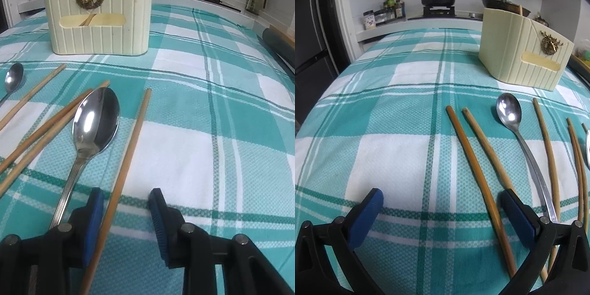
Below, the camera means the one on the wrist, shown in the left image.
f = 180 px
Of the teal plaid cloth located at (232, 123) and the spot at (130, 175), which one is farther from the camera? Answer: the teal plaid cloth located at (232, 123)
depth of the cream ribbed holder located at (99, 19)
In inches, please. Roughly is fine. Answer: 8 inches
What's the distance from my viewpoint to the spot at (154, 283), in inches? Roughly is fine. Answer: 4 inches
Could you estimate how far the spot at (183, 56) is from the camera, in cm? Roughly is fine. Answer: 26 centimeters
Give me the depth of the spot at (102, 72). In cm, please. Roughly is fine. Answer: 21 centimeters
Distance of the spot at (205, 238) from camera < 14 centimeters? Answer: yep
